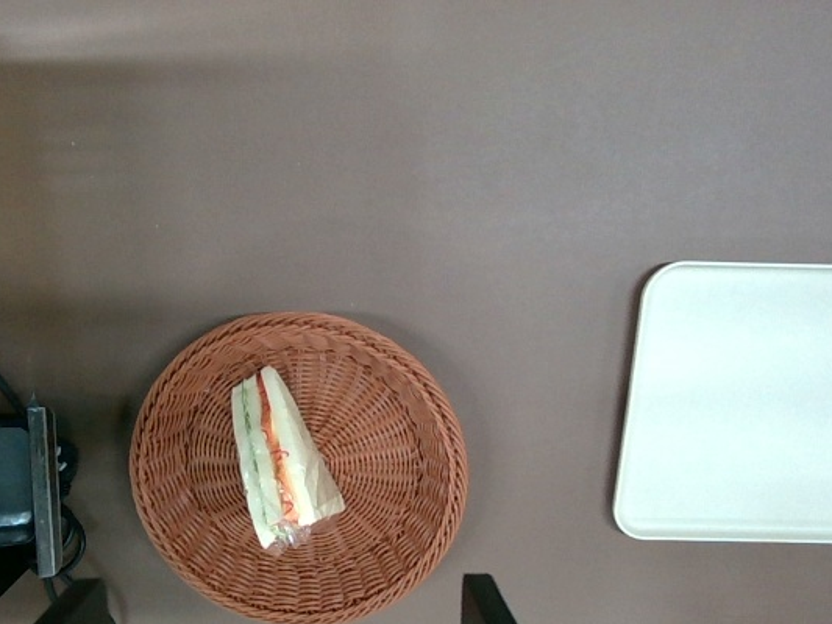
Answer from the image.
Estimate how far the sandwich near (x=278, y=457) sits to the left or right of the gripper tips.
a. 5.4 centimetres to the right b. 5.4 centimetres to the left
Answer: b.
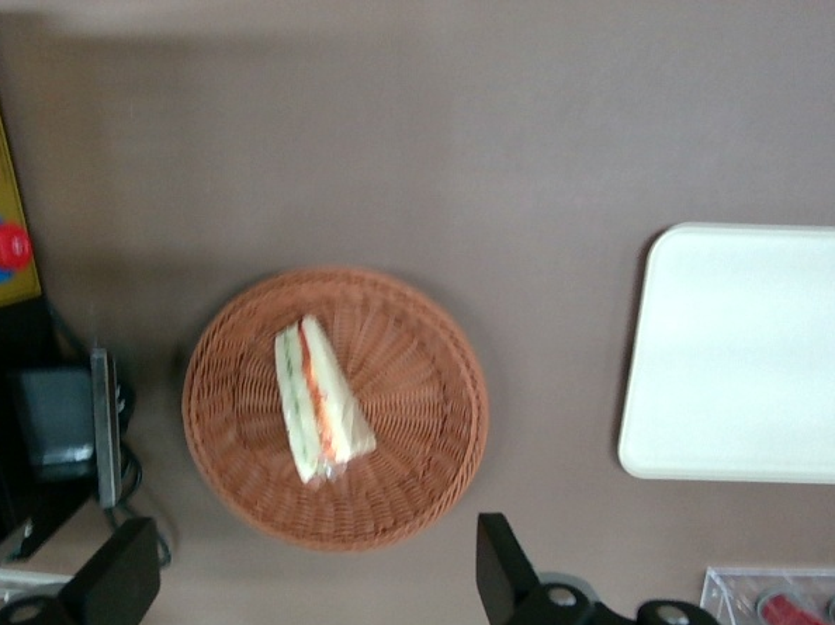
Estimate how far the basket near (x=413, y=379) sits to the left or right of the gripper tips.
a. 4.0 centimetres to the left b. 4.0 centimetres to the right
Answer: b.
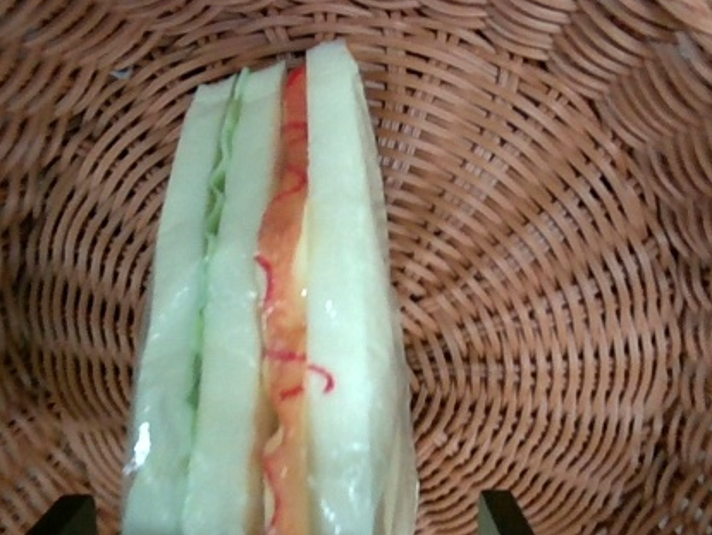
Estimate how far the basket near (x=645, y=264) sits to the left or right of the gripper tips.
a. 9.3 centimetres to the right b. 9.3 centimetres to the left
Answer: a.
